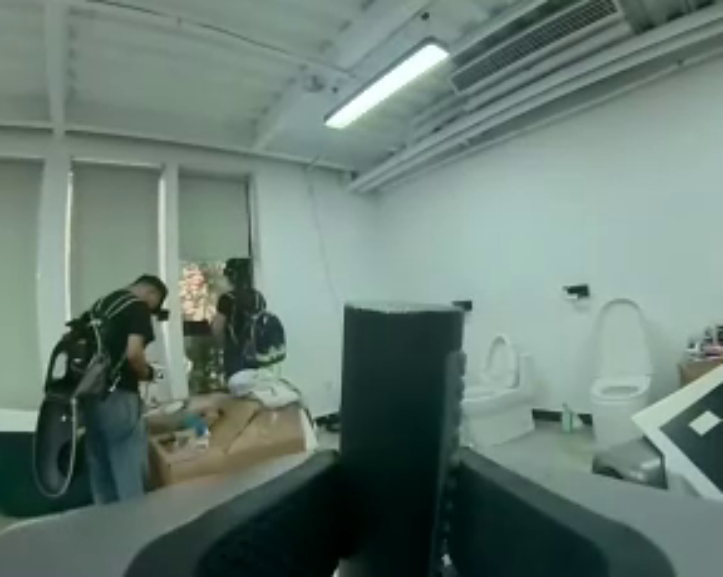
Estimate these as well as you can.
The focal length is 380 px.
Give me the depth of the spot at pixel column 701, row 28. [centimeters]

Approx. 164.7 cm

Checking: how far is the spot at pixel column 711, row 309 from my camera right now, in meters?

Approx. 2.168 m

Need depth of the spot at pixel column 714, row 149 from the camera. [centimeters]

Approx. 203.2 cm

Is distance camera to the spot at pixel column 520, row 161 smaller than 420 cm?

Yes

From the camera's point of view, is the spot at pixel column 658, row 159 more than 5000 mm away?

No

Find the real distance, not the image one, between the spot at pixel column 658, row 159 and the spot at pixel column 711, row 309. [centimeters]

Approx. 124.6 cm

